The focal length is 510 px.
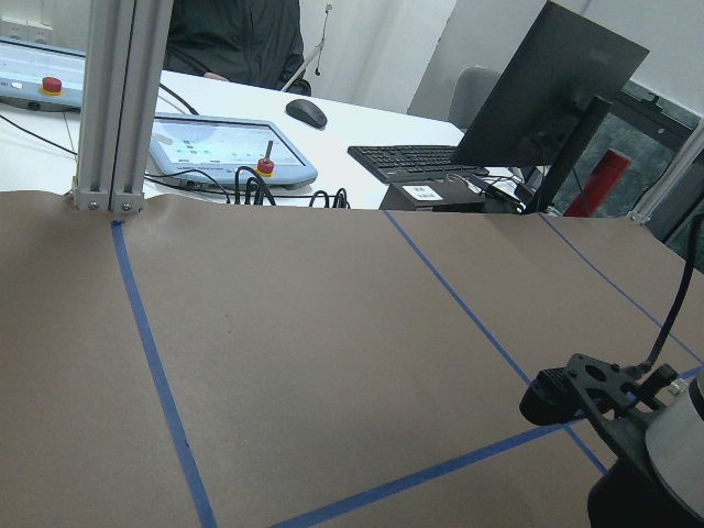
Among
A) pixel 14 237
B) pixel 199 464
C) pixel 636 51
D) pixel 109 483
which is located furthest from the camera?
pixel 636 51

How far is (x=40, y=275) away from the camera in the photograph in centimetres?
45.4

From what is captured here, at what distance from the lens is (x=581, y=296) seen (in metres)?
0.823

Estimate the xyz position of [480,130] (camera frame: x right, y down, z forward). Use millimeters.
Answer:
(241, -256, 962)

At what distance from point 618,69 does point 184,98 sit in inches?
37.26

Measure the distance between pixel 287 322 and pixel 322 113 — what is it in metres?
0.888

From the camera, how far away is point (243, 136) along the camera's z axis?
1000 millimetres

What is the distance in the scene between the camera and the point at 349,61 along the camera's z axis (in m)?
2.481

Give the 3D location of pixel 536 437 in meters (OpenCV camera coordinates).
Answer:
(0.191, 0.177, 0.529)

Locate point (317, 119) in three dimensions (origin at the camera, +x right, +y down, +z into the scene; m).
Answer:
(-0.086, -0.363, 1.260)

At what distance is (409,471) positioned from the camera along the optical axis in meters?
0.437

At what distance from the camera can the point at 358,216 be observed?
0.755m

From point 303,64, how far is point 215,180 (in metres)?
0.968

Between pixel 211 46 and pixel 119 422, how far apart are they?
135.2cm

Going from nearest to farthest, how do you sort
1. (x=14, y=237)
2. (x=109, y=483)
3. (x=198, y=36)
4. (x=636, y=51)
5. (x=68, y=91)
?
1. (x=109, y=483)
2. (x=14, y=237)
3. (x=68, y=91)
4. (x=636, y=51)
5. (x=198, y=36)

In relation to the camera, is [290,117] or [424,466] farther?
[290,117]

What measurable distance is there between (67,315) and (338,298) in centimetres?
27.3

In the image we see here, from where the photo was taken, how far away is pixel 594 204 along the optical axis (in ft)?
4.193

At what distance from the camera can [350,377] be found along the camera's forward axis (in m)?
0.497

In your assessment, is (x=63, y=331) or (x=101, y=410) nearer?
(x=101, y=410)

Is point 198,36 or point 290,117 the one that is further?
point 198,36

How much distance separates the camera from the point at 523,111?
100.1cm

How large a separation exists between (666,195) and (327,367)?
1.064 meters
